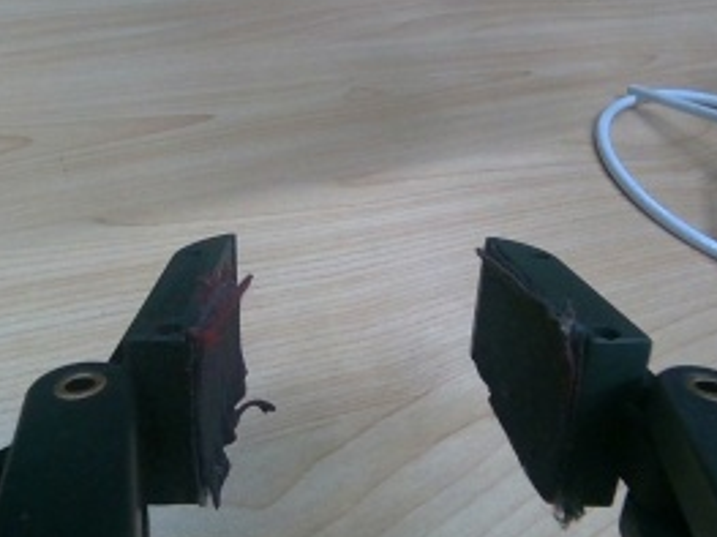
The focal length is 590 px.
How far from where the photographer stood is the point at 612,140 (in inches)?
11.44

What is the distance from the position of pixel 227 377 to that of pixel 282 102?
0.646ft

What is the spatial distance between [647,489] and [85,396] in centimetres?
6.7

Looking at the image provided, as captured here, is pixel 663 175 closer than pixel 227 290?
No

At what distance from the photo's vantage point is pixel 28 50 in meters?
0.254

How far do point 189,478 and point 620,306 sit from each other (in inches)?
7.15

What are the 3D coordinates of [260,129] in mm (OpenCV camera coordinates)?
(-41, -58, 245)

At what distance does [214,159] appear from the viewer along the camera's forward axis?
22.7 centimetres

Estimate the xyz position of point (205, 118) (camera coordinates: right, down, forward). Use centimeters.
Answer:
(-6.4, -6.3, 24.4)

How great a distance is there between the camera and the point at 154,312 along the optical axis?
0.077 meters

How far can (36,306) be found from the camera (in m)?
0.167

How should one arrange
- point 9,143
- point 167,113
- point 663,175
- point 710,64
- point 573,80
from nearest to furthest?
point 9,143 < point 167,113 < point 663,175 < point 573,80 < point 710,64

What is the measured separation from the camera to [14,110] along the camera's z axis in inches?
8.83

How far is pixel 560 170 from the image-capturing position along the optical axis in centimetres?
26.6

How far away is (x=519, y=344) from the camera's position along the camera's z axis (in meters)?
0.091

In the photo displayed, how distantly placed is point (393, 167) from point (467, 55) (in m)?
0.117

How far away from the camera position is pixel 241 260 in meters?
0.195

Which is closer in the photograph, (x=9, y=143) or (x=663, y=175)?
(x=9, y=143)

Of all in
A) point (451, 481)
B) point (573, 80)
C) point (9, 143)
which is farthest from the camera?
point (573, 80)

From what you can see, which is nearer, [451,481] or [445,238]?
[451,481]

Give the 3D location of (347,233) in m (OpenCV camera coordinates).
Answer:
(-0.004, -0.013, 0.213)

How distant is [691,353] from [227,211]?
0.540 feet

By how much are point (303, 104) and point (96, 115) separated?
0.088 metres
